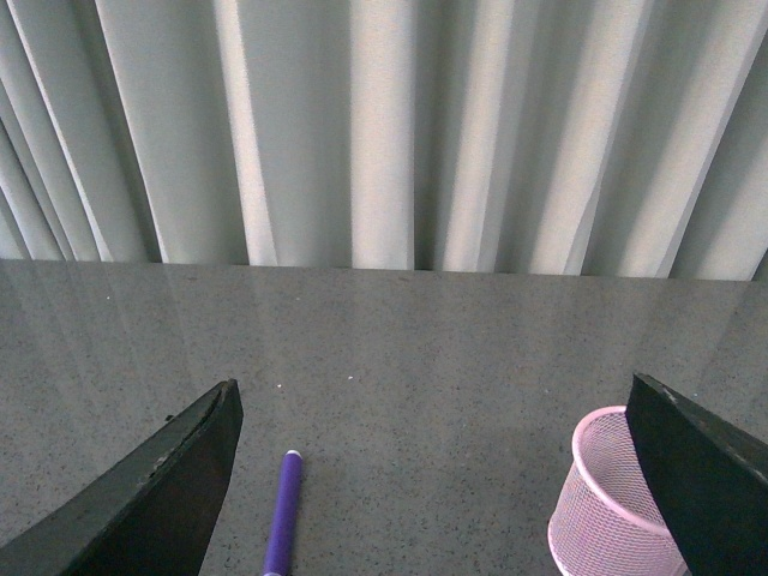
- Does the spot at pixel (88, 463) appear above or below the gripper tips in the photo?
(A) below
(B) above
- (A)
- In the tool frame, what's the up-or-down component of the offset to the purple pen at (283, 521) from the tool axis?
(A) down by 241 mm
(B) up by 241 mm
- (A)
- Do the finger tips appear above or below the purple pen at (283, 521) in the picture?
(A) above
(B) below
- (A)
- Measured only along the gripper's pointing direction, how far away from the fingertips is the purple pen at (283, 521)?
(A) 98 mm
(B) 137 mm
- (B)
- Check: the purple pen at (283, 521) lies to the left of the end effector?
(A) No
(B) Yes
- (B)
